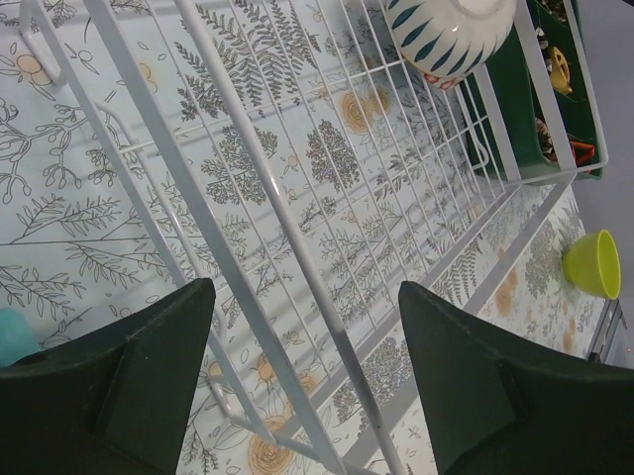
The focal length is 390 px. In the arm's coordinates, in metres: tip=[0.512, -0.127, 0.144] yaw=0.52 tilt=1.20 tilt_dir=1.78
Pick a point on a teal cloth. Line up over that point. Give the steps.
Teal cloth: at (18, 343)
Going straight down, the gripper lands at: (186, 301)
Error right in the image: about -0.083 m
Error up in the image: about -0.024 m
Image right, in the arm's axes = (cos(yaw), sin(yaw)) = (cos(0.52), sin(0.52)) = (0.868, 0.497)
Image up, in the arm's axes = (-sin(yaw), cos(yaw)) = (-0.497, 0.868)
Move = error right * image right + error up * image up = -0.083 * (0.868, 0.497) + (-0.024) * (-0.497, 0.868) = (-0.060, -0.062) m
Goal = tip + move = (0.512, -0.127) + (-0.060, -0.062) = (0.452, -0.189) m
Length of the move = sqrt((-0.060)^2 + (-0.062)^2) = 0.086 m
Already lined up (within 0.02 m)? 0.086 >= 0.02, so no
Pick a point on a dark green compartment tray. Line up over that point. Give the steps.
Dark green compartment tray: at (509, 74)
Going straight down, the gripper lands at: (186, 301)
Error right in the image: about 0.301 m
Error up in the image: about 0.250 m
Image right, in the arm's axes = (cos(yaw), sin(yaw)) = (cos(0.52), sin(0.52)) = (0.868, 0.497)
Image up, in the arm's axes = (-sin(yaw), cos(yaw)) = (-0.497, 0.868)
Move = error right * image right + error up * image up = 0.301 * (0.868, 0.497) + 0.250 * (-0.497, 0.868) = (0.137, 0.367) m
Goal = tip + move = (0.512, -0.127) + (0.137, 0.367) = (0.649, 0.240) m
Length of the move = sqrt(0.137^2 + 0.367^2) = 0.392 m
Already lined up (within 0.02 m)? 0.392 >= 0.02, so no
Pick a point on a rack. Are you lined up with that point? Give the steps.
Rack: at (403, 178)
Going straight down, the gripper lands at: (186, 301)
Error right in the image: about 0.215 m
Error up in the image: about 0.134 m
Image right, in the arm's axes = (cos(yaw), sin(yaw)) = (cos(0.52), sin(0.52)) = (0.868, 0.497)
Image up, in the arm's axes = (-sin(yaw), cos(yaw)) = (-0.497, 0.868)
Move = error right * image right + error up * image up = 0.215 * (0.868, 0.497) + 0.134 * (-0.497, 0.868) = (0.120, 0.223) m
Goal = tip + move = (0.512, -0.127) + (0.120, 0.223) = (0.632, 0.096) m
Length of the move = sqrt(0.120^2 + 0.223^2) = 0.253 m
Lined up (within 0.02 m)? 0.253 >= 0.02, so no
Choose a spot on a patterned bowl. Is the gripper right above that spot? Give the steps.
Patterned bowl: at (446, 37)
Going straight down, the gripper lands at: (186, 301)
Error right in the image: about 0.167 m
Error up in the image: about 0.220 m
Image right, in the arm's axes = (cos(yaw), sin(yaw)) = (cos(0.52), sin(0.52)) = (0.868, 0.497)
Image up, in the arm's axes = (-sin(yaw), cos(yaw)) = (-0.497, 0.868)
Move = error right * image right + error up * image up = 0.167 * (0.868, 0.497) + 0.220 * (-0.497, 0.868) = (0.036, 0.274) m
Goal = tip + move = (0.512, -0.127) + (0.036, 0.274) = (0.548, 0.147) m
Length of the move = sqrt(0.036^2 + 0.274^2) = 0.276 m
Lined up (within 0.02 m)? 0.276 >= 0.02, so no
